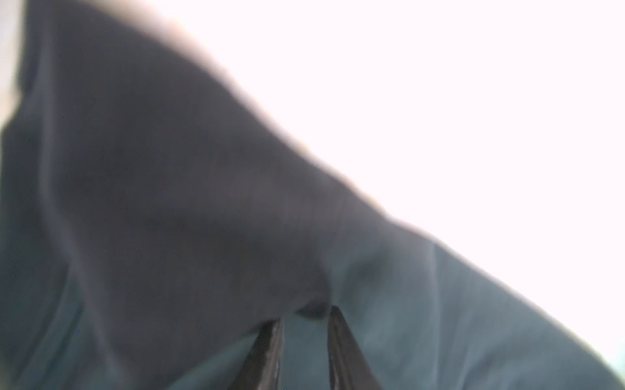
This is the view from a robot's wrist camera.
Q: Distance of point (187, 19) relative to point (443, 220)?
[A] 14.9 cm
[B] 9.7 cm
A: A
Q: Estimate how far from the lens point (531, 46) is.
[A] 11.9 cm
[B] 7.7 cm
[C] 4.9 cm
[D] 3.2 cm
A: A
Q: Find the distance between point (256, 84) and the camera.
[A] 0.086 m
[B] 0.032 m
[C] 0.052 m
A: A
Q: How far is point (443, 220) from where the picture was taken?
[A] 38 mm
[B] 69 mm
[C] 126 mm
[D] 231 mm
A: C
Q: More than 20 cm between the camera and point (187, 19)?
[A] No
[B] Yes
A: A
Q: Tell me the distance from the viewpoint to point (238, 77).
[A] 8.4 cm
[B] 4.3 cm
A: A
